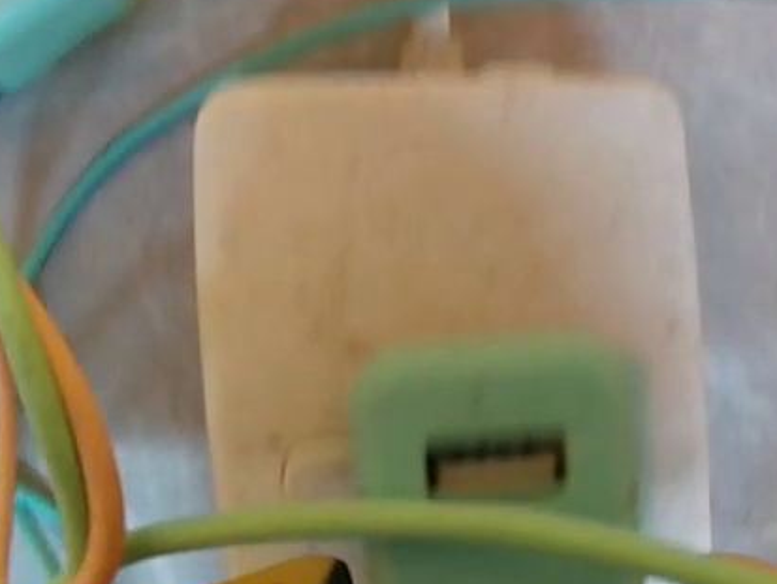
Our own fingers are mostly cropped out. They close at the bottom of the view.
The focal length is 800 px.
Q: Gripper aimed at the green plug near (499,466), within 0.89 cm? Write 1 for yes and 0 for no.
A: 0
